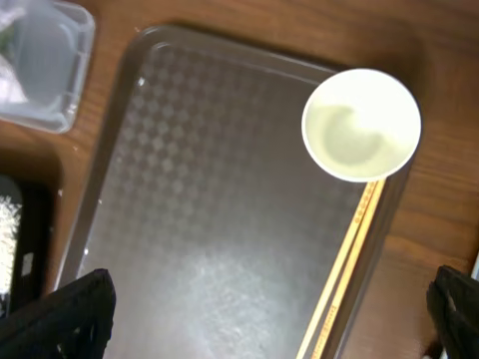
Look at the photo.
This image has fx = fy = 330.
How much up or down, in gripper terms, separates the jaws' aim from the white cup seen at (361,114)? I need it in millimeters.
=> That's 17 millimeters up, gripper frame.
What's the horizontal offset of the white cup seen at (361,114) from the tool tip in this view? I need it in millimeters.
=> Estimate: 67 millimeters to the right.
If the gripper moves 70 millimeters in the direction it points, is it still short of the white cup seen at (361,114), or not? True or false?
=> true
